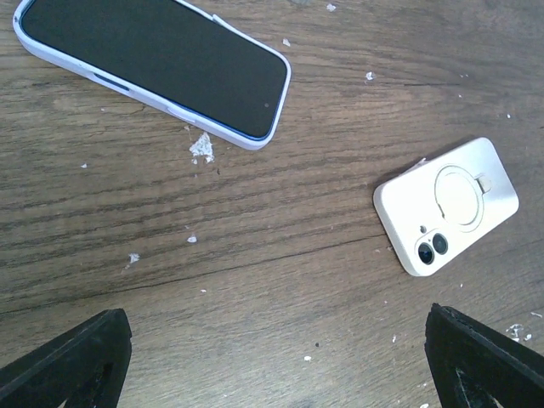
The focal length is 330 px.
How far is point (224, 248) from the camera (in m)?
0.201
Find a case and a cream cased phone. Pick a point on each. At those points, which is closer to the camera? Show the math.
Case: pixel (42, 51), depth ≈ 17.5 cm
Cream cased phone: pixel (440, 206), depth ≈ 26.1 cm
Compare the depths: 17.5 < 26.1
Closer to the camera: case
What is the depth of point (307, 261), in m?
0.220
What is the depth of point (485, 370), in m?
0.068
